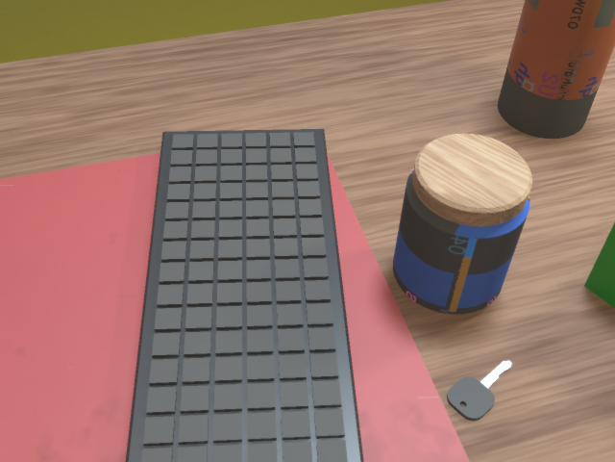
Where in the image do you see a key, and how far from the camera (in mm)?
(475, 394), 446 mm

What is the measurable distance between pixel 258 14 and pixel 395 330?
6.029 ft

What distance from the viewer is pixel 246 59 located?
2.248 ft

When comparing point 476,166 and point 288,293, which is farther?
point 288,293

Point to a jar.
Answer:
(460, 222)

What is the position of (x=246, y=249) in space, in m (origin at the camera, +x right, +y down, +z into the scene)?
(-0.042, 0.013, 0.501)

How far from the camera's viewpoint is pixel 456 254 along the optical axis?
441mm

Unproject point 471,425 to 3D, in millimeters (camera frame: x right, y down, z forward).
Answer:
(97, 115, 435)

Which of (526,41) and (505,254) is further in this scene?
(526,41)

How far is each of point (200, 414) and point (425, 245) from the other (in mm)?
166

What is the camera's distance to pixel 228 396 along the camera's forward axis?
1.393 feet

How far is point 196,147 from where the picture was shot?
22.69 inches

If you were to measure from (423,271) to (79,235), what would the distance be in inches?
9.70

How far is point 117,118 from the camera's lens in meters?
0.62

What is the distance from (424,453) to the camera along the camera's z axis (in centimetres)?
42.2

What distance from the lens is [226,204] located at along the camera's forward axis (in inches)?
20.88

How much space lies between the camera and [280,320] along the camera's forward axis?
0.46m

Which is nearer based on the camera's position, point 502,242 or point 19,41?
point 502,242

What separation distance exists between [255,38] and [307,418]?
1.361 ft
